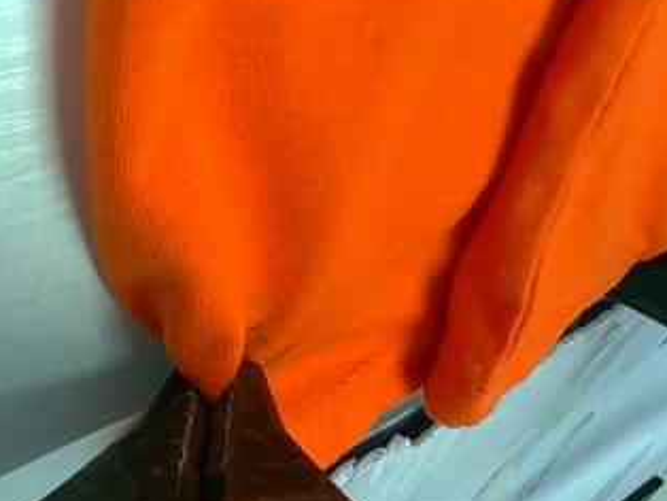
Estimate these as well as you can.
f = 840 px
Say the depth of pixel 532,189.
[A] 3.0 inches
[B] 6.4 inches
B
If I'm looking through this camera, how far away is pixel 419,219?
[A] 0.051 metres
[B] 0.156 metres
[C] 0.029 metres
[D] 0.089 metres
B
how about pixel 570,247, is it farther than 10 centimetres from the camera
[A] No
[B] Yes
B
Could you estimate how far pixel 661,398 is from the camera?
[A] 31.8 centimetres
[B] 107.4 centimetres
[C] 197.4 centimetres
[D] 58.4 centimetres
D
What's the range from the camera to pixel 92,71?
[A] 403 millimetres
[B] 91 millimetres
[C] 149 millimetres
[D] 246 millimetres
B
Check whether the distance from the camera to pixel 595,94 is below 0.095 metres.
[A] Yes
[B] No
B
